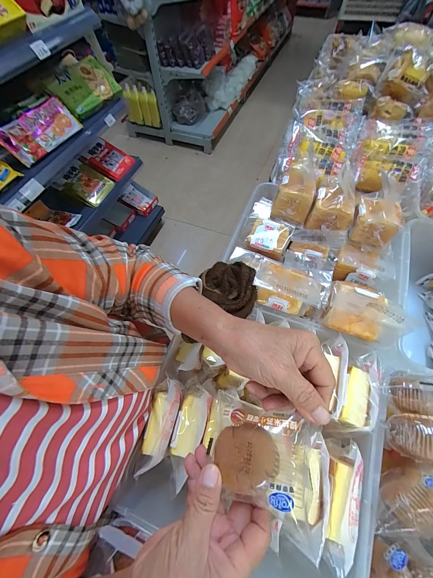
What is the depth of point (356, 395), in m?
0.305
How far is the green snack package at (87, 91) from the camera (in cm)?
68.7
